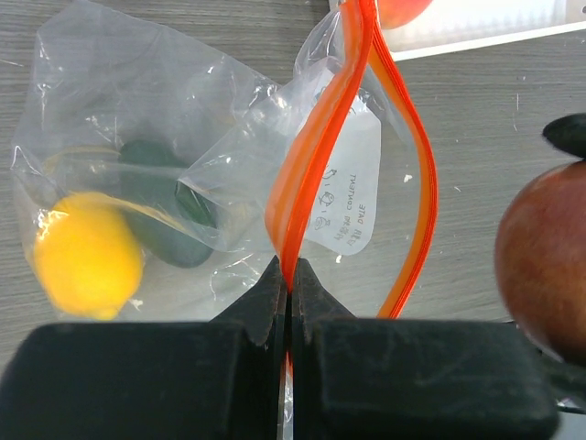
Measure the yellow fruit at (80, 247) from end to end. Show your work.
True span ≈ 9.0 cm
Opposite edges: (57, 205), (117, 314)
Span in the image = √((117 − 57)² + (314 − 205)²) = 124 px
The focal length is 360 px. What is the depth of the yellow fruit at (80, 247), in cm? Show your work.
Distance from the camera = focal length × true span ÷ span in the image = 360 × 9.0 ÷ 124 = 26.1 cm
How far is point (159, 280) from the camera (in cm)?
30.8
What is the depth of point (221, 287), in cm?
32.6
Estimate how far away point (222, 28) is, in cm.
28.1
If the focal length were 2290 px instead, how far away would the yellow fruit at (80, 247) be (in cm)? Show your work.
Distance from the camera = focal length × true span ÷ span in the image = 2290 × 9.0 ÷ 124 = 166.2 cm
